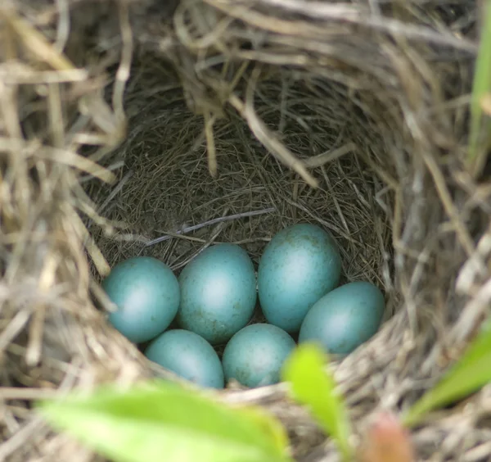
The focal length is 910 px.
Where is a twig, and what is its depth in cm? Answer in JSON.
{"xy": [210, 224], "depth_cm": 19.3}
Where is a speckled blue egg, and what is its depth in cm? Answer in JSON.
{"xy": [296, 274], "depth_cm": 17.1}
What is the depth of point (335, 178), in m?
0.18
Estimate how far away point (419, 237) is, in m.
0.14
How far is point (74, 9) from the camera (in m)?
0.14
